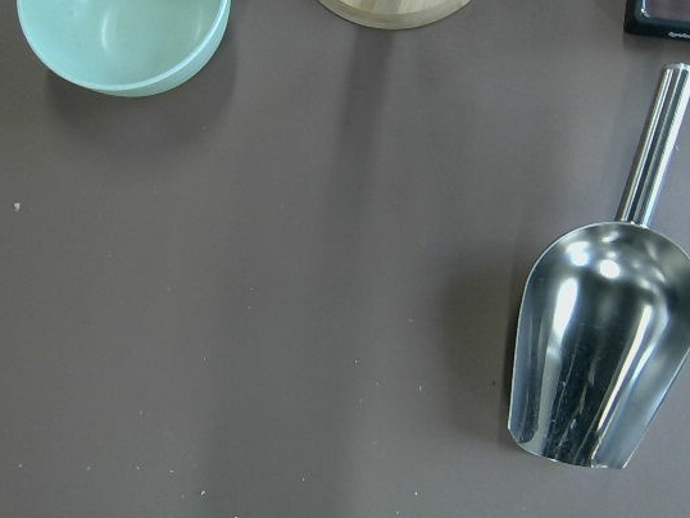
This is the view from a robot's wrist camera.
<question>quick q: the surface at [51, 14] under 60 centimeters from the cam?</question>
<answer>yes</answer>
<question>Estimate the camera's range to the surface at [127, 367]. [centimetres]</question>
<answer>38.9 centimeters</answer>
<question>How much distance separates the camera from the surface at [332, 82] (centimetres)?</question>
<answer>40.1 centimeters</answer>
<question>Quick sanity check: the surface at [252, 122] more than 20 centimeters out from the camera?</question>
<answer>yes</answer>
<question>Between the surface at [127, 367] and the surface at [595, 5], what's the distance (centimetres)?</question>
<answer>39.3 centimeters</answer>
<question>Please determine how far apart the surface at [408, 118] and the surface at [332, 82] are. [centimetres]</question>
<answer>5.7 centimeters</answer>
